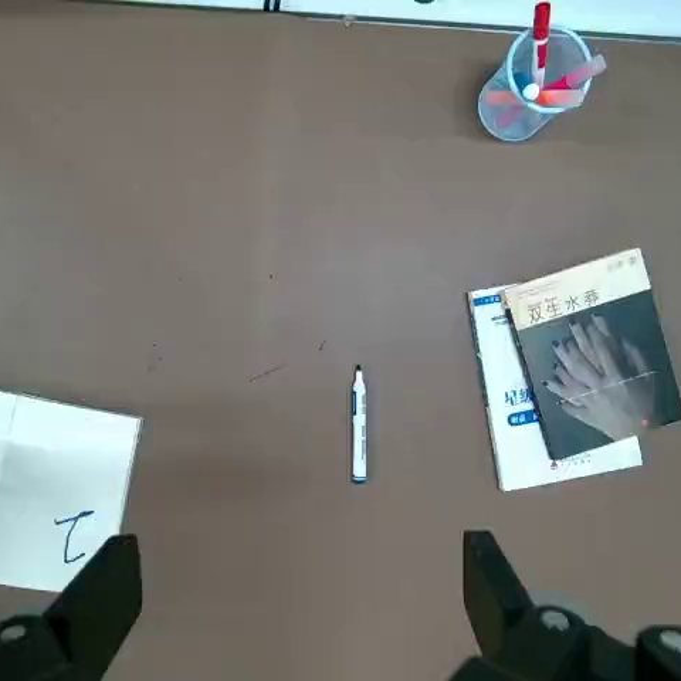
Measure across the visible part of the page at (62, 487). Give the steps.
Real size ≈ 21.0 cm
Endpoints: (42, 589), (78, 407)
Apparent size = √((78 - 42)² + (589 - 407)²) = 186 px
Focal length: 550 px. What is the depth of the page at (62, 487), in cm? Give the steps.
Distance from the camera = focal length × real size / apparent size = 550 × 21.0 / 186 = 62.1 cm
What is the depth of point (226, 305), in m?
0.64
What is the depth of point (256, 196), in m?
0.64
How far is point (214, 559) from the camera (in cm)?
63.7
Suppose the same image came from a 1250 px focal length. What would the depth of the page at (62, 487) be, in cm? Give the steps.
Distance from the camera = focal length × real size / apparent size = 1250 × 21.0 / 186 = 141.1 cm
